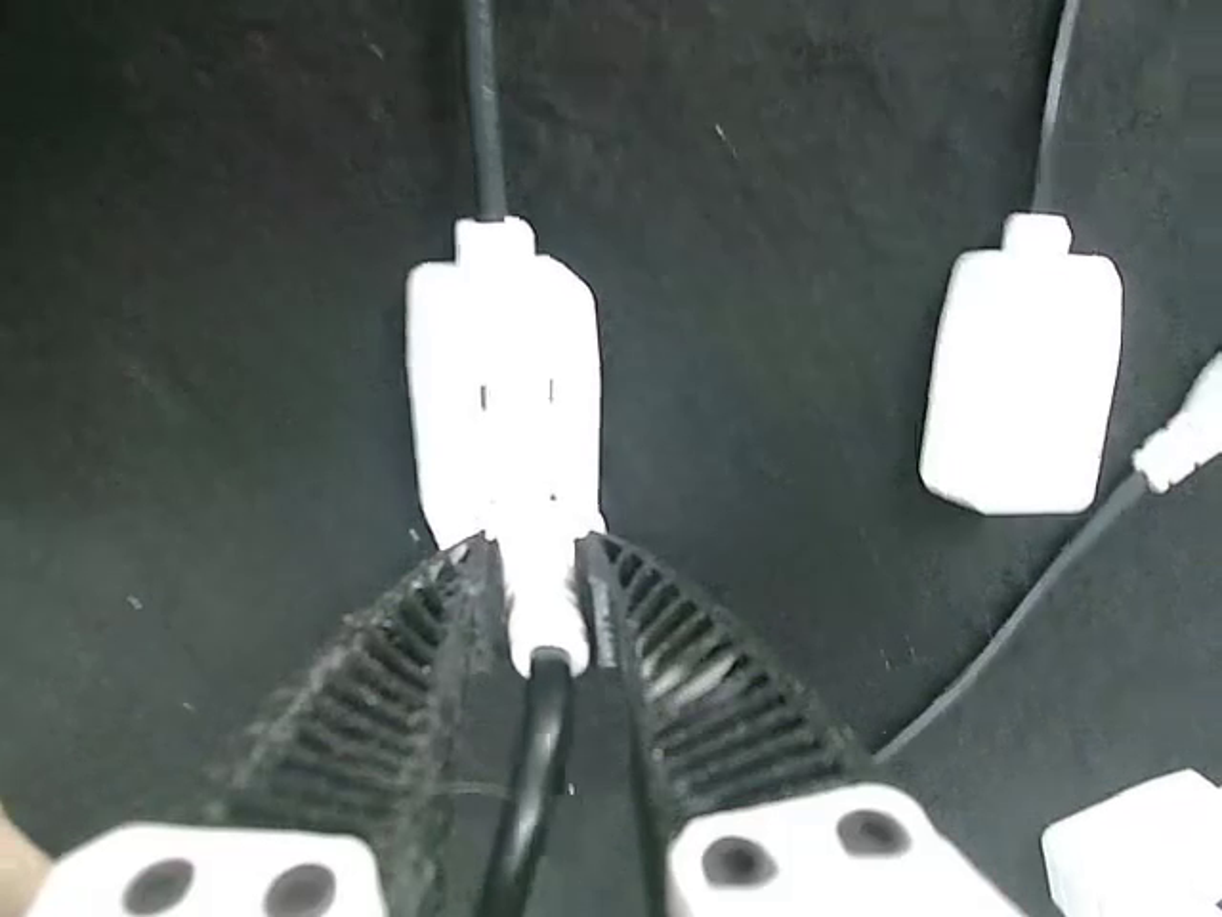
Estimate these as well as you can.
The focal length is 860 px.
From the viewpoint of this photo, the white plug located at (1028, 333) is 0.17 metres away.
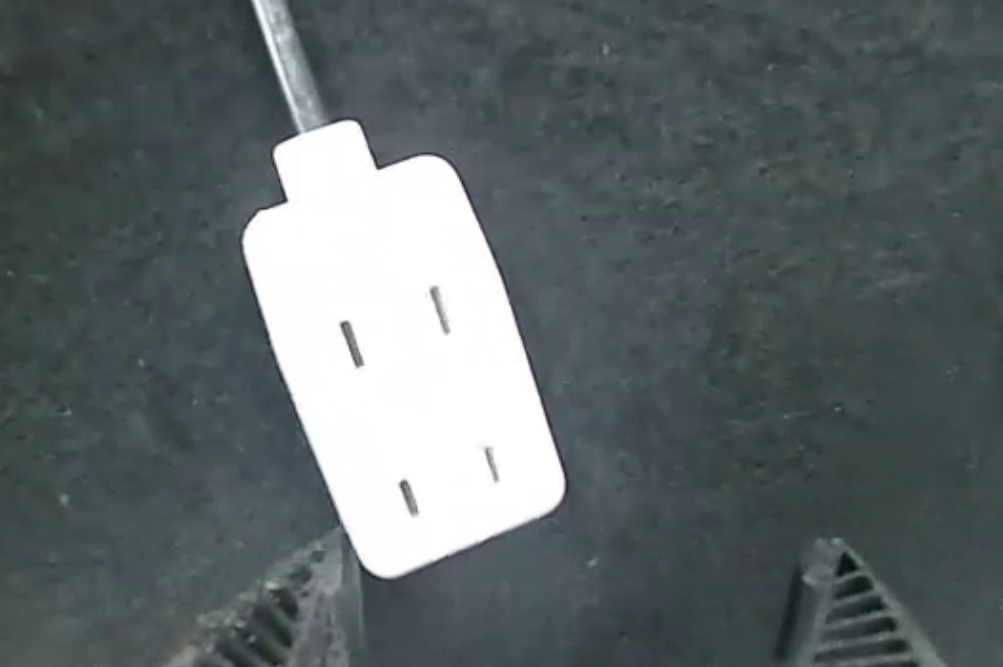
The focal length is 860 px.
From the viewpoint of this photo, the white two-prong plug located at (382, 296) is 0.11 metres away.
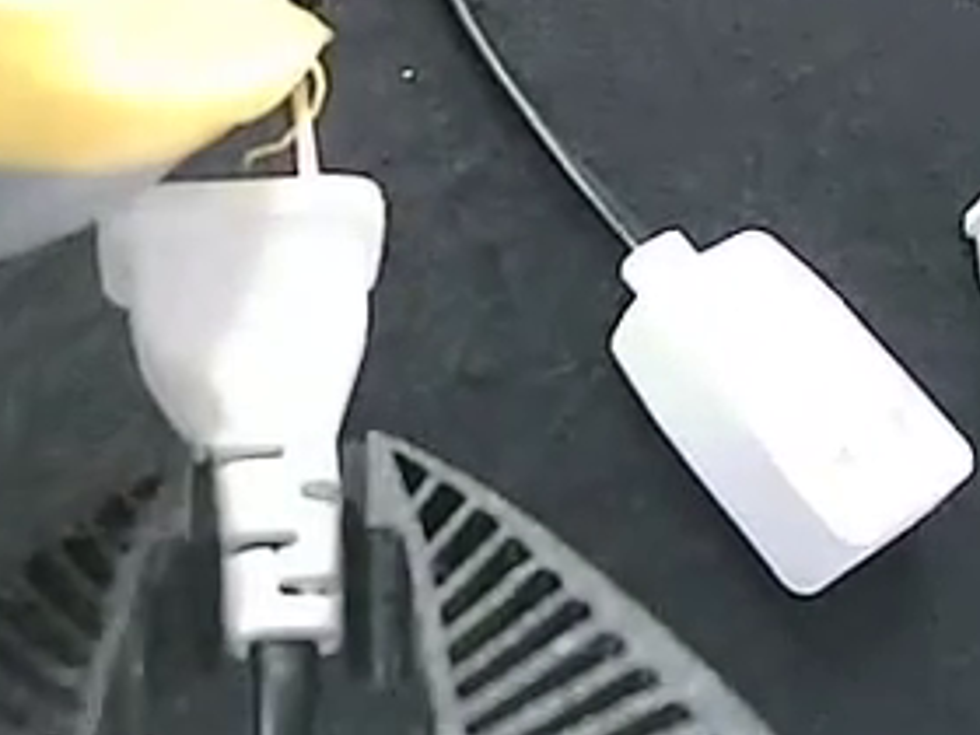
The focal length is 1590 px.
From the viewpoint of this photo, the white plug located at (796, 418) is 0.23 metres away.
